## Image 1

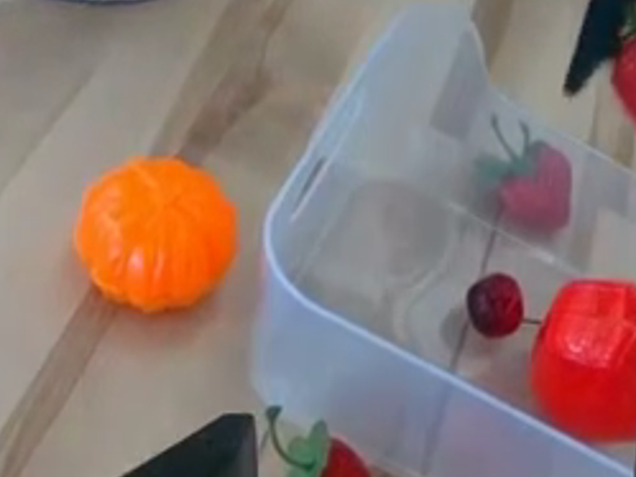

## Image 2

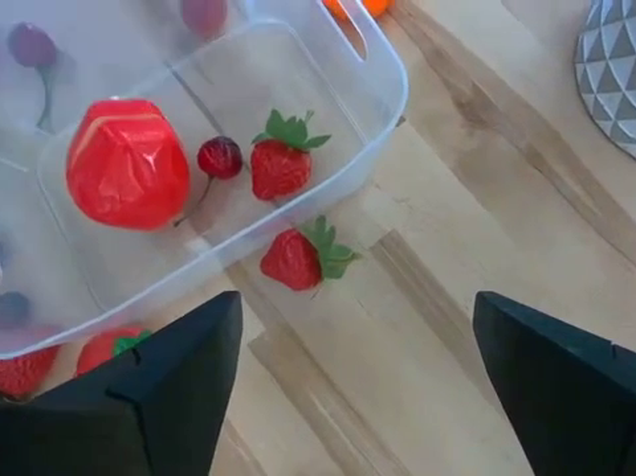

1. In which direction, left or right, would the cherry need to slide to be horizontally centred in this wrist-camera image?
Right.
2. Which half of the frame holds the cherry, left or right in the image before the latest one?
Right.
